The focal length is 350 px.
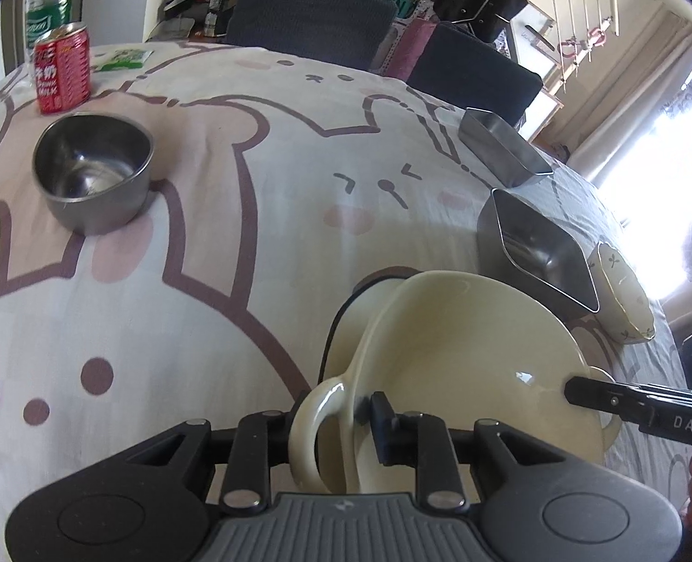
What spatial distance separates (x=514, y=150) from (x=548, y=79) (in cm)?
206.1

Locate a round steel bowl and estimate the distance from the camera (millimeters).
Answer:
(93,168), 213 millimeters

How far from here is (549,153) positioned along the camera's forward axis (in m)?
2.459

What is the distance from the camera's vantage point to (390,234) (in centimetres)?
28.2

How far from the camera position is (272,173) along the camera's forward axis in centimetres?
27.6

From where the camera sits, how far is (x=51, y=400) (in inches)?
5.01

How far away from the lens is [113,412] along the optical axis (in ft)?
0.459

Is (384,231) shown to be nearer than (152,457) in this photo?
No

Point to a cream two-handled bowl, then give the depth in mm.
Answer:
(464, 351), 202 mm

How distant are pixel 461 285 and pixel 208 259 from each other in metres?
0.157

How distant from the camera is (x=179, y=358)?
17.1cm

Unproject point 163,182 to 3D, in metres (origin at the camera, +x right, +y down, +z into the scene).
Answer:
(-0.138, -0.079, 0.232)

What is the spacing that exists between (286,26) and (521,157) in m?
0.633

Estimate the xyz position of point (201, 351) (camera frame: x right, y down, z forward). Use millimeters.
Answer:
(-80, 38, 177)

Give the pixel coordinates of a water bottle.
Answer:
(49, 12)

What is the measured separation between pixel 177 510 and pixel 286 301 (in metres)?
0.169

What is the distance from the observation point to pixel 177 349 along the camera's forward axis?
17.2 cm

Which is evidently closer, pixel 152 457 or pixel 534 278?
pixel 152 457

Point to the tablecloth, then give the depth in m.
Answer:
(215, 268), 0.209 m

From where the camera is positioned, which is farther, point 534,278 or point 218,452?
point 534,278

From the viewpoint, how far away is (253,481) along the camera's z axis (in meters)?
0.061

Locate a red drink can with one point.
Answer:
(63, 78)
